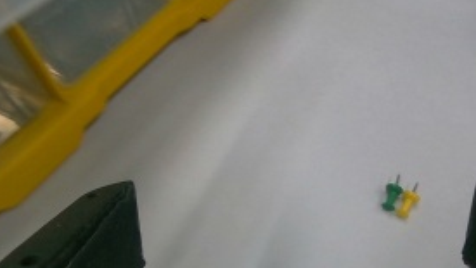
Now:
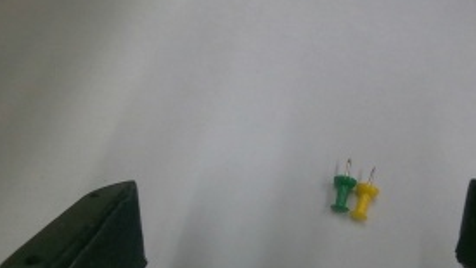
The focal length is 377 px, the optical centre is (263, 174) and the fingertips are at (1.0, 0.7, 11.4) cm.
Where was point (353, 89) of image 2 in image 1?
[408, 127]
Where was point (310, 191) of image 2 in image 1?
[366, 196]
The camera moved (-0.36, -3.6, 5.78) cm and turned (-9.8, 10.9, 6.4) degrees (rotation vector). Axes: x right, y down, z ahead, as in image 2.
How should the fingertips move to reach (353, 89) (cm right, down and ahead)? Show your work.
Match in image 1: (408, 127)
Lens distortion: small
With the camera's turn undone = (408, 127) rotated by (9.8, -10.9, -6.4) degrees = (325, 52)
Parallax in y = 52 - 89 = -37 px
Pixels from centre = 52 - 174 = -122 px
Depth = (focal length * move down - pixels from centre * move ahead) / parallax = (377 * (-3.6) - (-122) * 5.78) / (-37) = (-1357.2 - (-705.16)) / (-37) = -652.04 / (-37) = 17.6 cm
Right of the camera = (x - centre x) * depth / focal length = (353 - 263) * 17.6 / 377 = 4.2 cm
Down from the camera = (y - centre y) * depth / focal length = (89 - 174) * 17.6 / 377 = -4.0 cm
From the fingertips = (right, down, depth) - fingertips = (4.2, -4.0, 17.6) - (1.0, 0.7, 11.4) = (3.2, -4.7, 6.2) cm
Is that point where the fingertips would close? no
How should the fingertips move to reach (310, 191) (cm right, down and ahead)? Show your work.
Match in image 1: (366, 196)
Lens distortion: small
With the camera's turn undone = (366, 196) rotated by (9.8, -10.9, -6.4) degrees = (290, 124)
Parallax in y = 124 - 191 = -67 px
Pixels from centre = 124 - 174 = -50 px
Depth = (focal length * move down - pixels from centre * move ahead) / parallax = (377 * (-3.6) - (-50) * 5.78) / (-67) = (-1357.2 - (-289)) / (-67) = -1068.2 / (-67) = 15.9 cm
Right of the camera = (x - centre x) * depth / focal length = (310 - 263) * 15.9 / 377 = 2.0 cm
Down from the camera = (y - centre y) * depth / focal length = (191 - 174) * 15.9 / 377 = 0.7 cm
From the fingertips = (right, down, depth) - fingertips = (2.0, 0.7, 15.9) - (1.0, 0.7, 11.4) = (1.0, 0.0, 4.5) cm
Is that point where the fingertips would close? no
